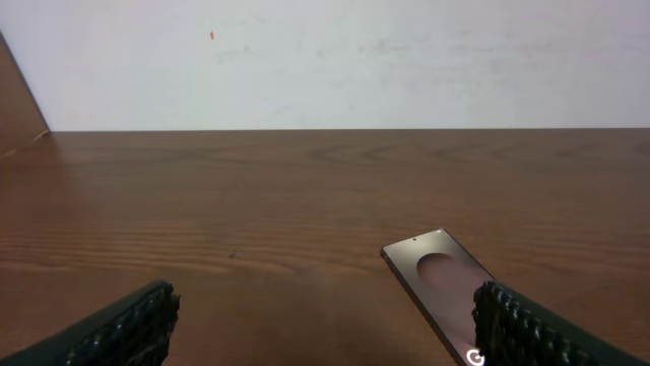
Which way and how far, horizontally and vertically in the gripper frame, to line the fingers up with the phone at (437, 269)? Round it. Right 10 cm and down 14 cm
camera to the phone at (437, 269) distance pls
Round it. 31 cm
